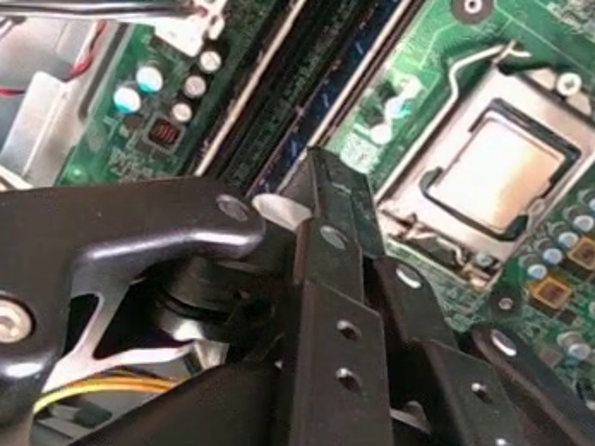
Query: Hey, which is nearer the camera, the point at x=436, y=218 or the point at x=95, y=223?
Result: The point at x=95, y=223
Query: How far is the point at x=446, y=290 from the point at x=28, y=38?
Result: Roughly 6.5 inches
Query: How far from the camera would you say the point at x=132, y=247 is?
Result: Roughly 3.8 inches
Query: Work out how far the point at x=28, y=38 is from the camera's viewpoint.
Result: Roughly 8.5 inches
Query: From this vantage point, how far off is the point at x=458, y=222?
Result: Roughly 8.8 inches
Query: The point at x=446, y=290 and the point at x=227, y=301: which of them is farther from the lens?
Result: The point at x=446, y=290
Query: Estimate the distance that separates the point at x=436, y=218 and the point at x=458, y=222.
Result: Roughly 0.3 inches
